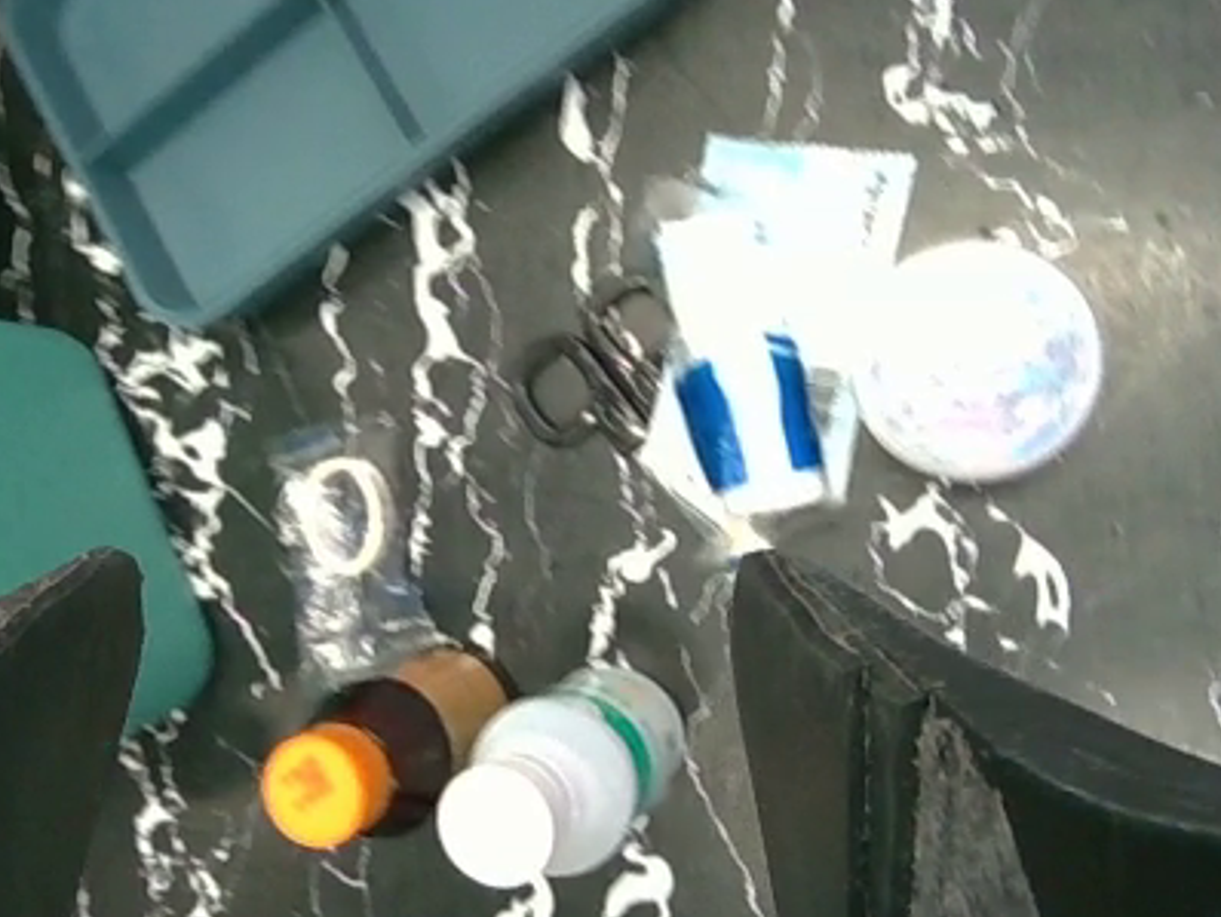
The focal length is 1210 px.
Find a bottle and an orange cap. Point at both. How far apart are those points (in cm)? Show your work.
Bottle: at (553, 789), depth ≈ 28.6 cm
Orange cap: at (329, 783), depth ≈ 30.2 cm
Offset across the image ≈ 5.5 cm
Depth offset = 30.2 − 28.6 = 1.6 cm
Total distance = √(offset across the image² + depth offset²) = √(5.5² + 1.6²) = 5.7 cm
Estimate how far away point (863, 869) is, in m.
0.098
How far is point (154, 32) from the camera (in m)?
0.437
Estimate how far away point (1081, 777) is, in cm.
7.4
